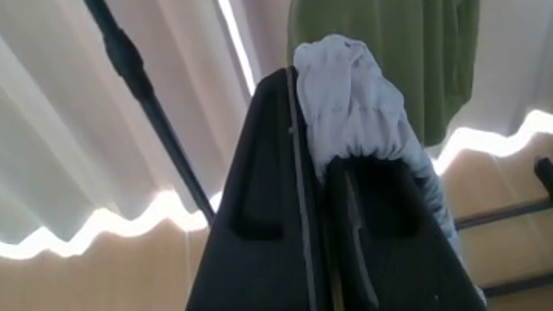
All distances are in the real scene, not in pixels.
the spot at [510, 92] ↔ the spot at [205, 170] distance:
67 cm
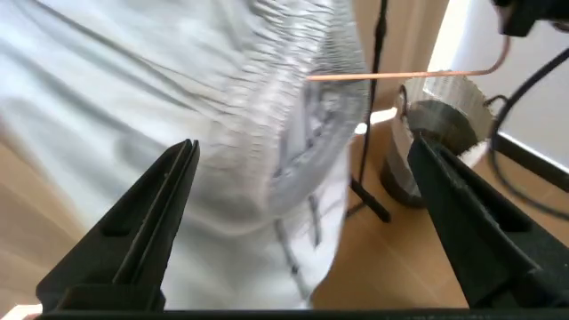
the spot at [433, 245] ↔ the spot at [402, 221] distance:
15 cm
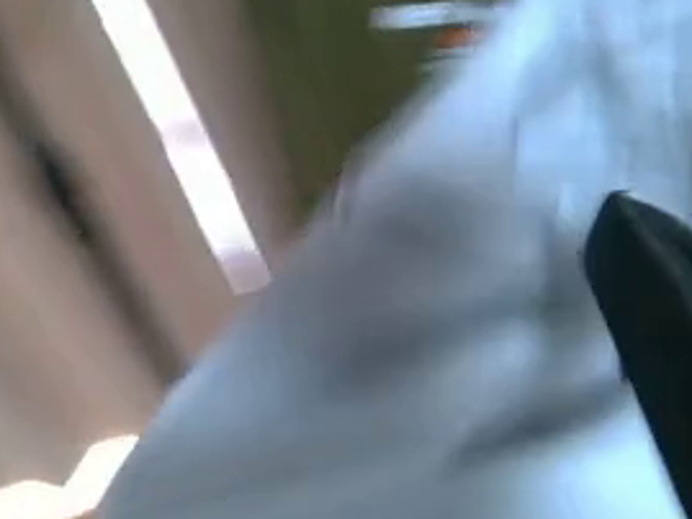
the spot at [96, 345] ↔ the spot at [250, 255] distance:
23 cm
